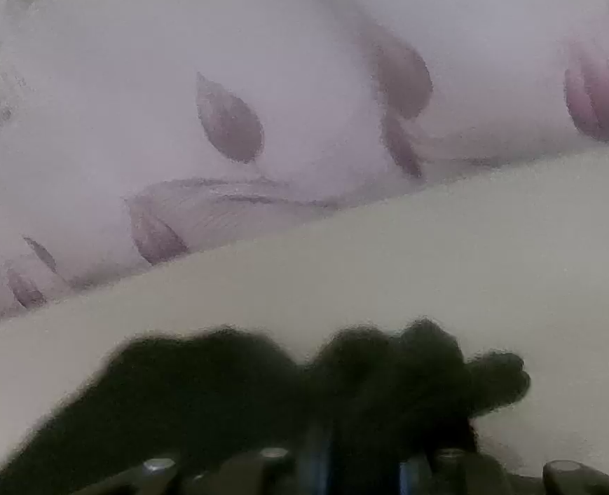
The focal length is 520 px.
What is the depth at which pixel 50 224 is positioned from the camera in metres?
0.555

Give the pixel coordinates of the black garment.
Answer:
(423, 374)

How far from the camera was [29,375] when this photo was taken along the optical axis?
0.455 meters

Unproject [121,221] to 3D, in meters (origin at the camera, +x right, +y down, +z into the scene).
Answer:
(-0.197, -0.031, 0.540)

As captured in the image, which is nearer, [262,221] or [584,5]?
[584,5]

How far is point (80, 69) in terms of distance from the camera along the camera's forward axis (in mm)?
454

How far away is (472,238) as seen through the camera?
330 mm

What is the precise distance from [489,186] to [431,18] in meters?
0.135

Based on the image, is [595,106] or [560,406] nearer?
[560,406]

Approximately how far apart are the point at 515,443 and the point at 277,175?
1.111 ft

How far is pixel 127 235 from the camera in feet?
1.804

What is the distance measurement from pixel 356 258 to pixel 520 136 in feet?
0.528

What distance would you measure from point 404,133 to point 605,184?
16.3 cm

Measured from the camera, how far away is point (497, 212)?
0.344 meters

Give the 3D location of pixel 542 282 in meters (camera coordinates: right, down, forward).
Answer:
(0.130, 0.017, 0.265)

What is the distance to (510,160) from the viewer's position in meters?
0.390

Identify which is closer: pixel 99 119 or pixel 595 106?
pixel 595 106

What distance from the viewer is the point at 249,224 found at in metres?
0.510
